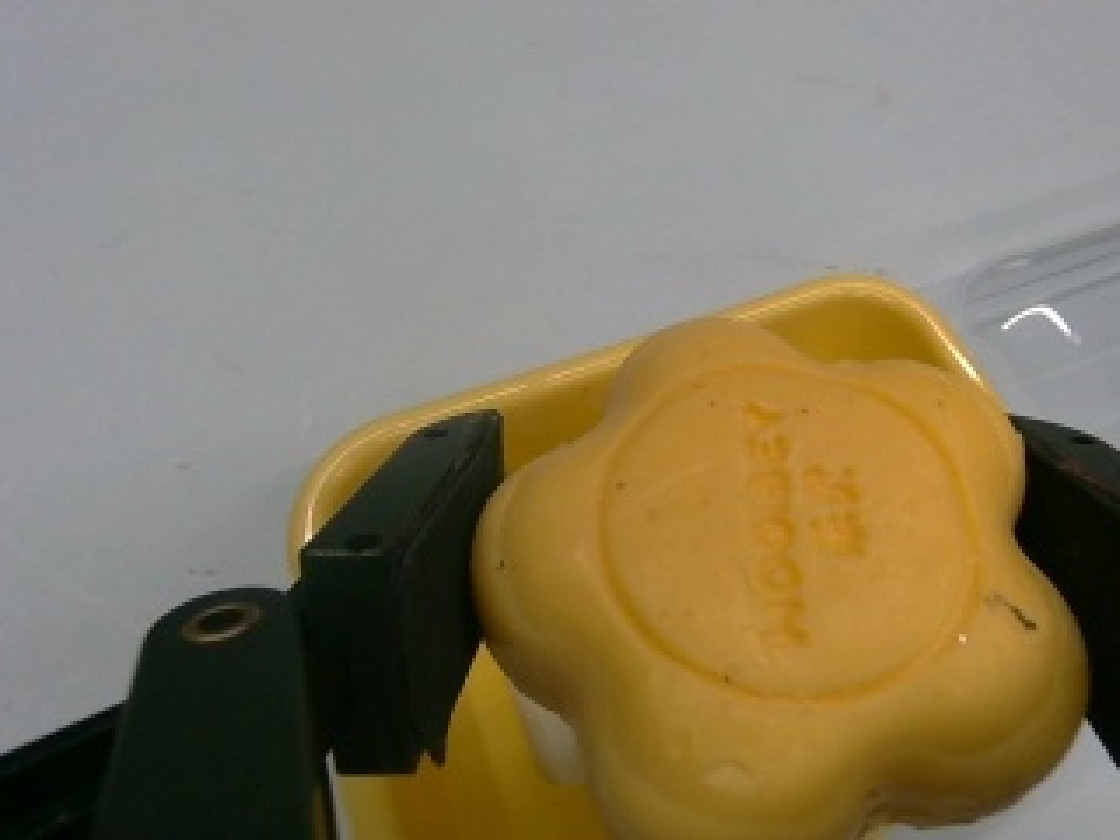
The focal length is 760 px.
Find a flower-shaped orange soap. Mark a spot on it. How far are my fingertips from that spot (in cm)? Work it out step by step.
Where the fingertips would meet: at (741, 464), depth ≈ 11.2 cm
Flower-shaped orange soap: at (768, 603), depth ≈ 6.5 cm
Forward = object depth − fingertip depth = 6.5 − 11.2 = -4.7 cm
Right of the fingertips ≈ -0.2 cm
Down from the fingertips ≈ 0.9 cm
Total distance = √(forward² + right² + down²) = √((-4.7)² + (-0.2)² + 0.9²) = 4.8 cm
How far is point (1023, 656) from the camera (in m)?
0.064
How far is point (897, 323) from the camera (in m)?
0.155
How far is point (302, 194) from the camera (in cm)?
19.9
